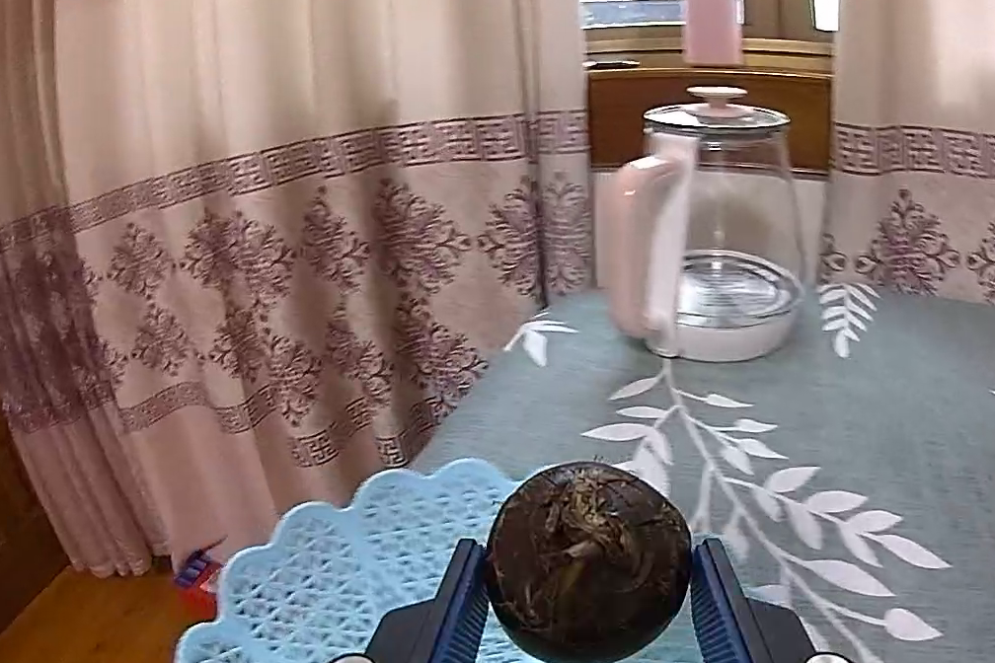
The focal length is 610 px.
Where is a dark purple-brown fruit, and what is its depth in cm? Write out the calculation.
Position in the image: (588, 552)
Opposite edges: (487, 564), (689, 564)
Size in pixels = 689 - 487 = 202 px
True size ≈ 3.9 cm
Distance from the camera = focal length * true size / size in pixels = 610 * 3.9 / 202 = 11.8 cm
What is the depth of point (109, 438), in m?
1.062
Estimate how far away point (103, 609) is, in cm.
109.8
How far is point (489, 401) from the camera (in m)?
0.421
